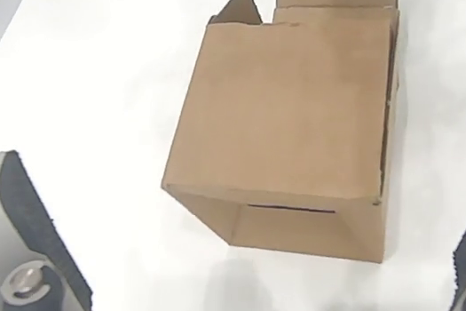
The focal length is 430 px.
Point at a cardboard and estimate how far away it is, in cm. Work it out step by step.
Position in the image: (284, 128)
Opposite edges: (183, 103), (392, 118)
Span in pixels = √((392 - 183)² + (118 - 103)²) = 210 px
True span ≈ 8.2 cm
Distance = focal length · true span / span in pixels = 430 · 8.2 / 210 = 16.8 cm
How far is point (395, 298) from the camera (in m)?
0.197
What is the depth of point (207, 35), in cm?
18.6
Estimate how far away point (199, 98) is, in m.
0.172
